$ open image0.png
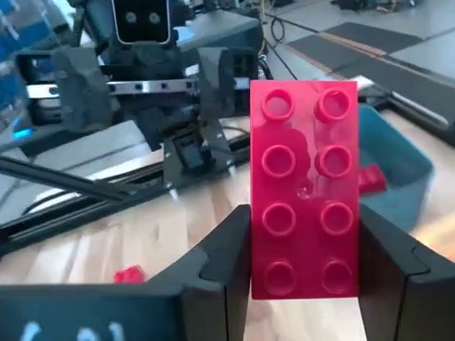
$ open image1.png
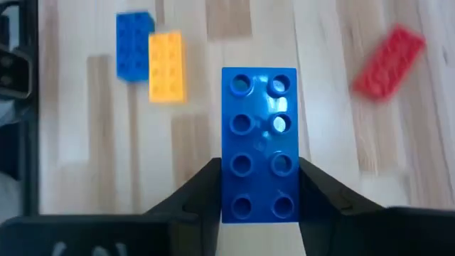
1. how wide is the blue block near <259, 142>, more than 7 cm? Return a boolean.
False
